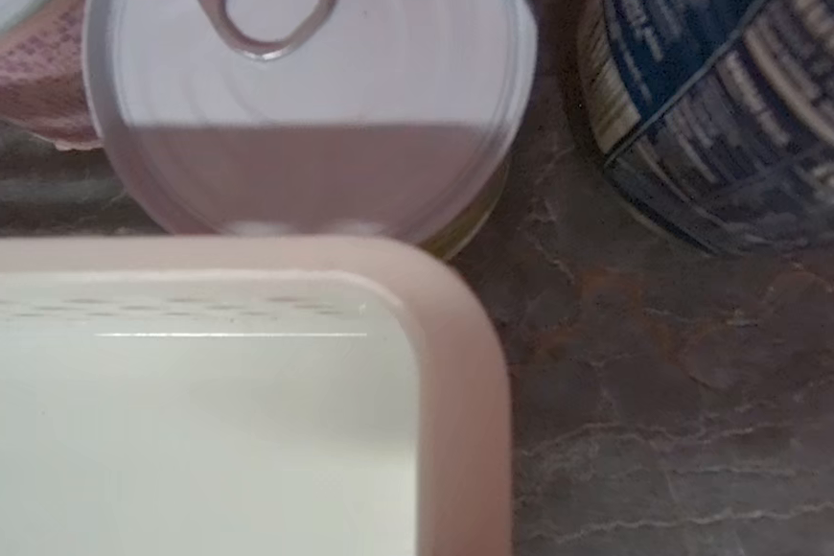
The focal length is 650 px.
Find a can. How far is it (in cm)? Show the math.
Pixel: (309, 30)
Endpoints: (89, 4), (536, 43)
Size in the image = sqrt((536 - 89)^2 + (43 - 4)^2) = 449 px
Real size: about 7.5 cm
Depth = focal length * real size / size in the image = 650 * 7.5 / 449 = 10.9 cm
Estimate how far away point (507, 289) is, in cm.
16.3
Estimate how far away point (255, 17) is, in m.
0.108
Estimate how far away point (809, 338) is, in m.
0.160
